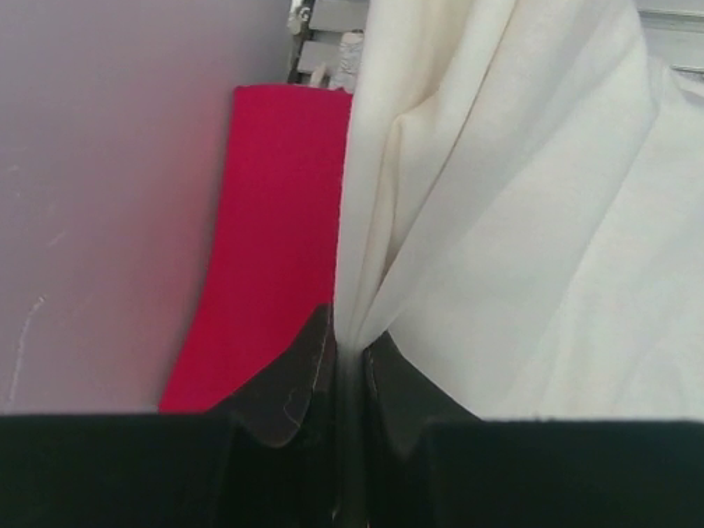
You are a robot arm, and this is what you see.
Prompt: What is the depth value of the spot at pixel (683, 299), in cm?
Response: 19.5 centimetres or so.

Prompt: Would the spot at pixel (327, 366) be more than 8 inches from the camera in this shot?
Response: No

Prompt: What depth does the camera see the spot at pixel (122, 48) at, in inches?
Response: The depth is 9.8 inches.

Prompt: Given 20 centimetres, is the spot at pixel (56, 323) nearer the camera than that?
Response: No

